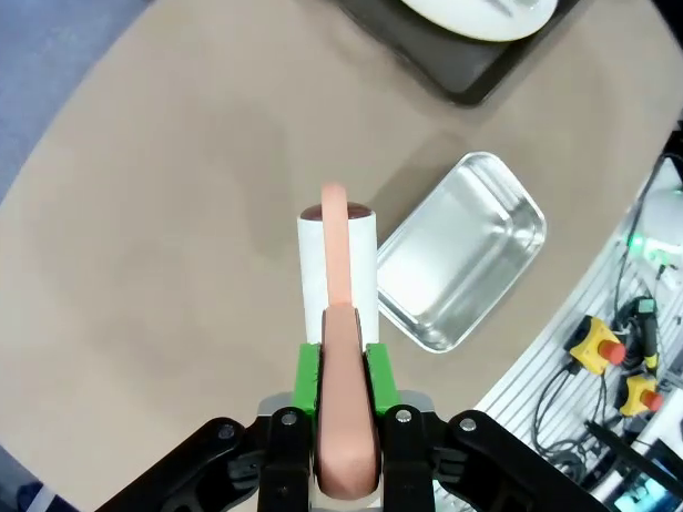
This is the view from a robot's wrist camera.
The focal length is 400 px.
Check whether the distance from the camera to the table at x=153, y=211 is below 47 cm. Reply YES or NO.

YES

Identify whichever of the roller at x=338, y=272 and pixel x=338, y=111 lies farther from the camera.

pixel x=338, y=111

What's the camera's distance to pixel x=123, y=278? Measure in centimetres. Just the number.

38.0

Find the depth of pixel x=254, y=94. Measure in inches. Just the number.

14.8

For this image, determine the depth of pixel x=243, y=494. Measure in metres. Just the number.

0.101

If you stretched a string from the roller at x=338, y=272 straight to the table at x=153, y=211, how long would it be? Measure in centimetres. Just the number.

27.9

